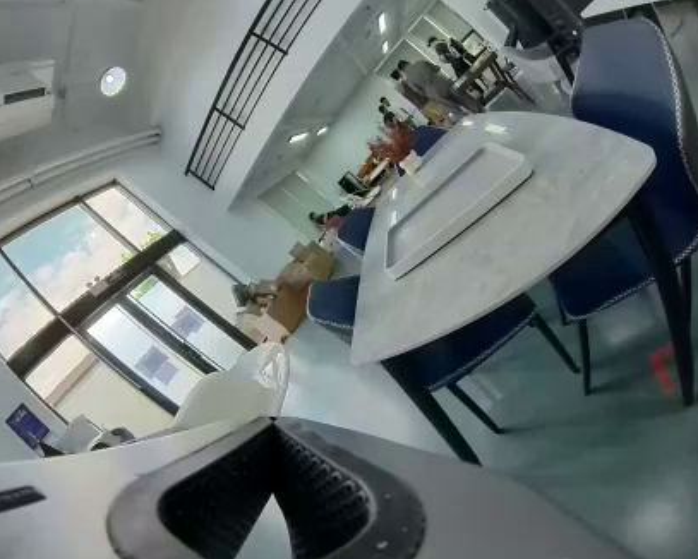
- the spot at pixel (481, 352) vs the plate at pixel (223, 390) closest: plate at pixel (223, 390)
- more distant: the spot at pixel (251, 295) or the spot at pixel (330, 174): spot at pixel (330, 174)
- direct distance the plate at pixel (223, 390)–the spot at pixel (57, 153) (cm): 518
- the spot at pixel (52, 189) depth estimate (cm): 218
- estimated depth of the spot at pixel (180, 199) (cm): 399
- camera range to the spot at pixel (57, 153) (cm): 218
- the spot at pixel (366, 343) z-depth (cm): 53
